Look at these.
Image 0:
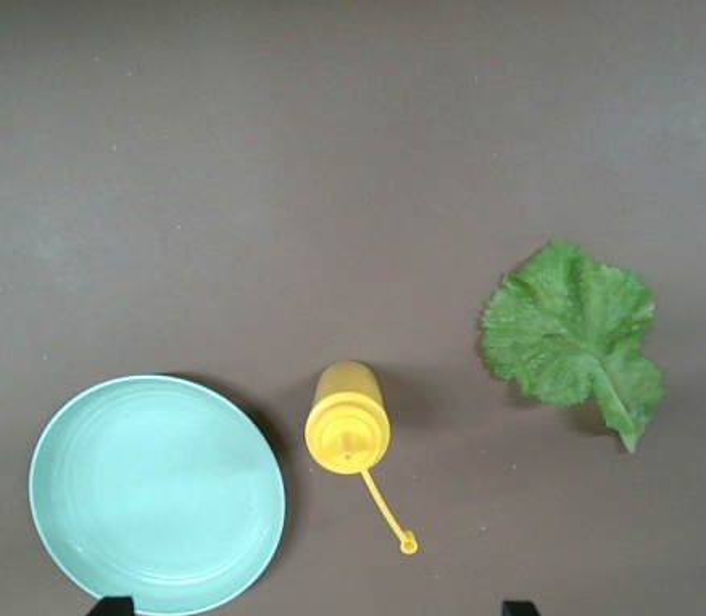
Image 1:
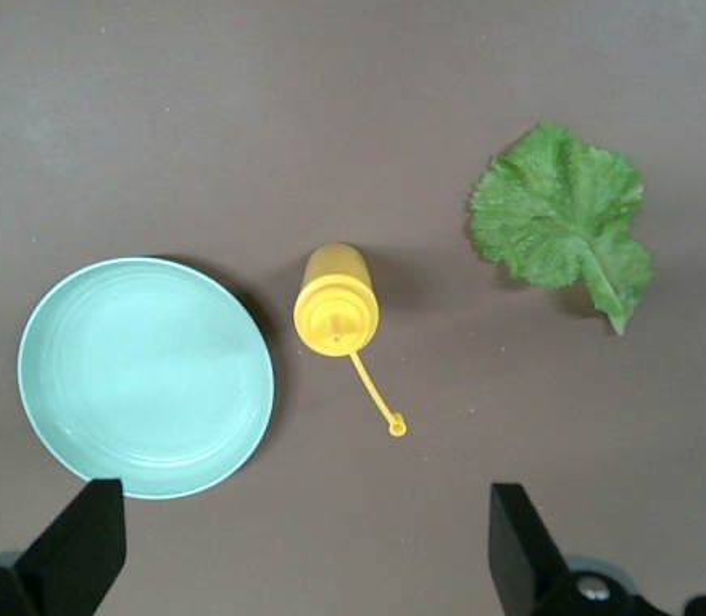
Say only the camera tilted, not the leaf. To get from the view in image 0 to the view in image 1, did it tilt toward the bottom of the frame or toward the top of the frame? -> toward the bottom of the frame
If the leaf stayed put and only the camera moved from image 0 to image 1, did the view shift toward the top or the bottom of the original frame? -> the bottom
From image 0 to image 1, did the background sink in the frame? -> no
